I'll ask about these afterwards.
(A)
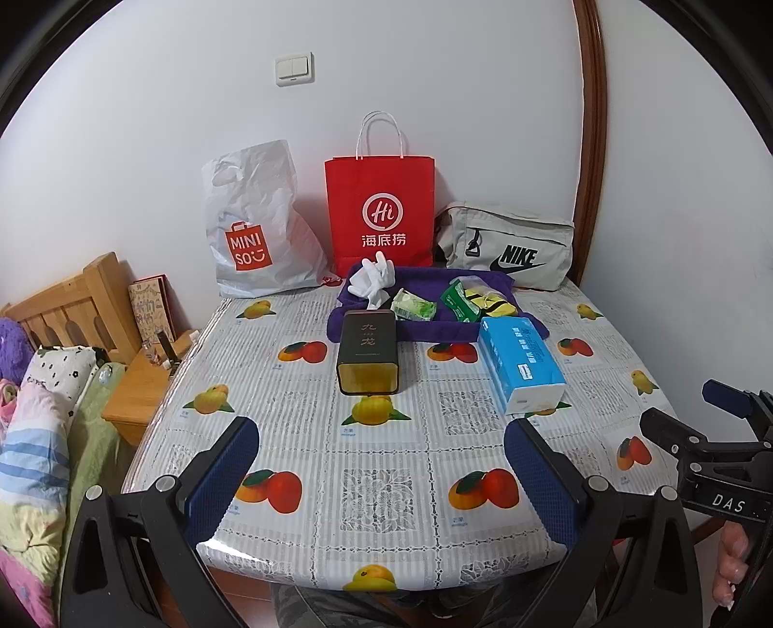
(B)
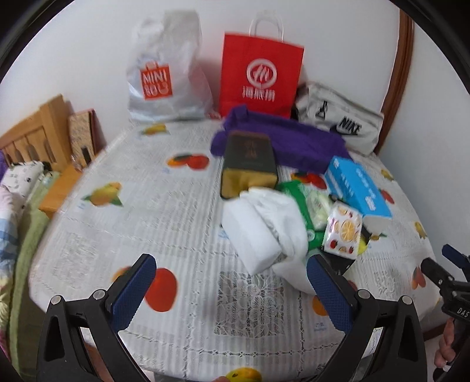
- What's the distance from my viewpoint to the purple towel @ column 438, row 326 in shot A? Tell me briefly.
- Approximately 47.6 centimetres.
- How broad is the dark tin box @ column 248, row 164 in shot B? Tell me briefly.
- About 7.7 centimetres across.
